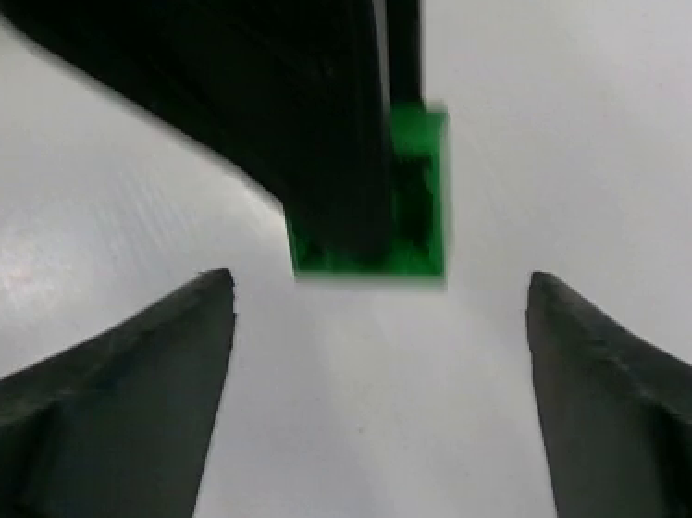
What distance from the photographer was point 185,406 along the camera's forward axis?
0.124m

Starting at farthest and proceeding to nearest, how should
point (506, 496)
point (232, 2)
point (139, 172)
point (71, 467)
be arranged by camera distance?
point (139, 172)
point (506, 496)
point (232, 2)
point (71, 467)

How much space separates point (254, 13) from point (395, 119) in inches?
1.54

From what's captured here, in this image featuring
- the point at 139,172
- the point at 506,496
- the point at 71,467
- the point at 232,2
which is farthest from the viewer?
the point at 139,172

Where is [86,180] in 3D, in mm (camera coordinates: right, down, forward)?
(-154, -48, 442)

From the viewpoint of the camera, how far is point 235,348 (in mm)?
426

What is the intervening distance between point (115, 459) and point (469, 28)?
1.426 ft

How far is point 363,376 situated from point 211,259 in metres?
0.112

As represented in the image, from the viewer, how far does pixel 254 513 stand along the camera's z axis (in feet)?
1.339

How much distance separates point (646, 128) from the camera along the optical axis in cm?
46.6

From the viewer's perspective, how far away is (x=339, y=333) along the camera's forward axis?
43.0cm

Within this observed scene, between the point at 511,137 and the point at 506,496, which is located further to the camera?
the point at 511,137

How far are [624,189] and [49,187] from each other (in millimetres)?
356

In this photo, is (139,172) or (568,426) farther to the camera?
(139,172)

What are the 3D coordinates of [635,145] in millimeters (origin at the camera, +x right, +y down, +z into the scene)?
(191, -75, 463)

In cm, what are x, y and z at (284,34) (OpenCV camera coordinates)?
(-0.9, -3.4, 10.9)

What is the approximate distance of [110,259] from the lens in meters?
0.433

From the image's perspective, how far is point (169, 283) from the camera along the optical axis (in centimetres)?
43.2

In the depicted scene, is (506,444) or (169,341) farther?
(506,444)

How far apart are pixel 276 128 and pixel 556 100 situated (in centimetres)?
38.8

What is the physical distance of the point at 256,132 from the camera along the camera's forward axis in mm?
121

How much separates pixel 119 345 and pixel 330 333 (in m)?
0.326

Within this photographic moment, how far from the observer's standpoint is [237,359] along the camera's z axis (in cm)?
42.5
